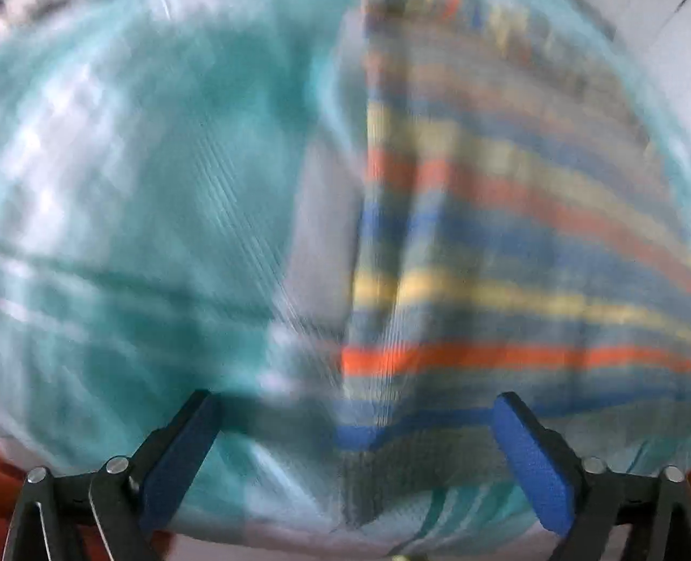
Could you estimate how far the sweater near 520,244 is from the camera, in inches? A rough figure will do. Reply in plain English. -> The camera sees the sweater near 520,244 at a depth of 6 inches.
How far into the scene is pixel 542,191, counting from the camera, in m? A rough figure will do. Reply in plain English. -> In this image, the depth of pixel 542,191 is roughly 0.16 meters.
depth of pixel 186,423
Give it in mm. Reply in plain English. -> In this image, the depth of pixel 186,423 is roughly 83 millimeters.
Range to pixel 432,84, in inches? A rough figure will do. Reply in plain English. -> In this image, the depth of pixel 432,84 is roughly 7 inches.
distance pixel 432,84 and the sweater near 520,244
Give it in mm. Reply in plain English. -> Straight-line distance, pixel 432,84 to the sweater near 520,244: 114 millimeters.
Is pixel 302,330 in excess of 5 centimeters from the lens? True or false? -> true
